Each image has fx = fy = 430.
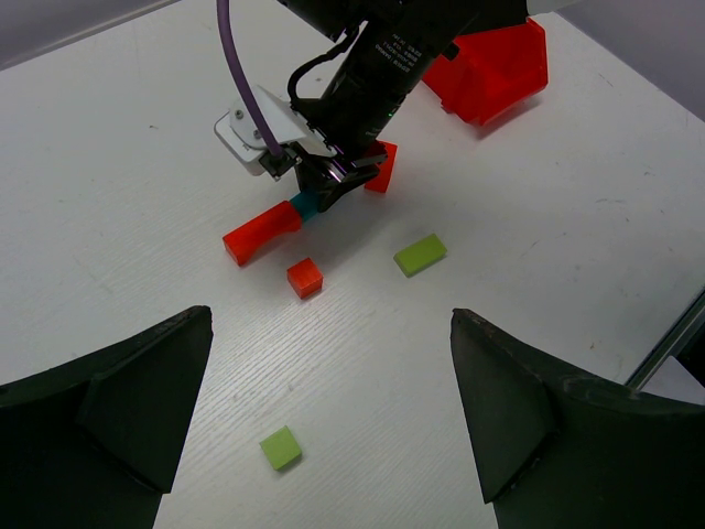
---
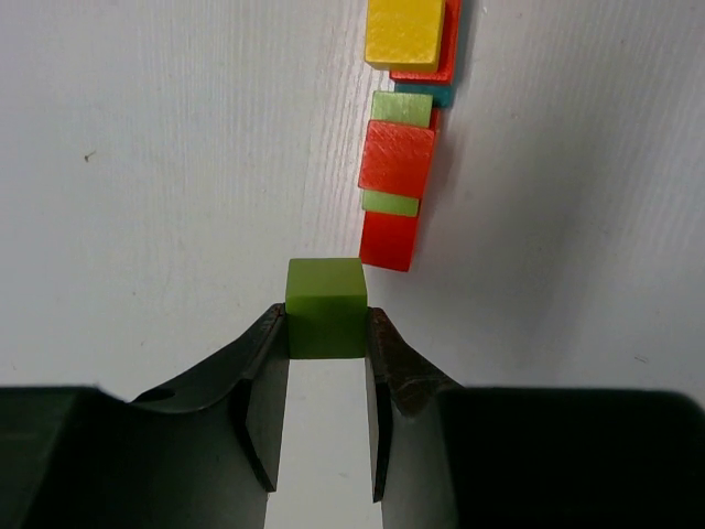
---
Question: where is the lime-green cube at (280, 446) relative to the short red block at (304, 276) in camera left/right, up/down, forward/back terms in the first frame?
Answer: left by 1.5 cm; down by 13.9 cm; back by 5.3 cm

